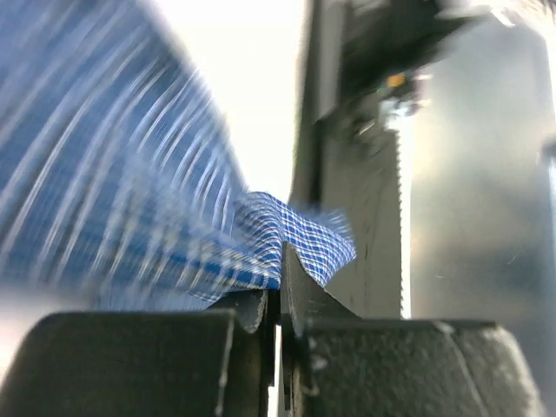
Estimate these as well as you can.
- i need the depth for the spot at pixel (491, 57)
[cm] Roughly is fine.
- 59 centimeters
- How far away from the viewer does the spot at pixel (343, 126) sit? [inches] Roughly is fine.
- 16 inches
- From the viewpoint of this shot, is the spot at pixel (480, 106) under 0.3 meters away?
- No
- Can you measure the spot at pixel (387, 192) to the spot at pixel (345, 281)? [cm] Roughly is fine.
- 13 centimeters
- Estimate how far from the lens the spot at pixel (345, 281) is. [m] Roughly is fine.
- 0.37 meters
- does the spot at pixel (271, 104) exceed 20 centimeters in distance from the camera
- Yes
